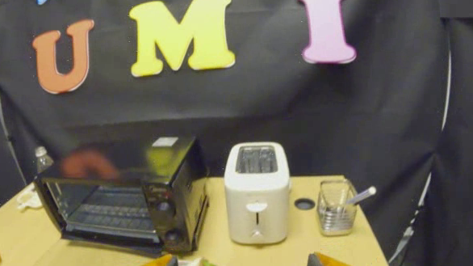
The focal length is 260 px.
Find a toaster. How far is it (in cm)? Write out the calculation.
Location: (257, 178)
Endpoints: (225, 193), (289, 193)
Apparent size = 289 - 225 = 64 px
Actual size ≈ 11.5 cm
Depth = focal length * actual size / apparent size = 260 * 11.5 / 64 = 46.7 cm
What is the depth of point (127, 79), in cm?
81.4
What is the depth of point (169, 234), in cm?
46.4
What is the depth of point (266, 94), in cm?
77.2
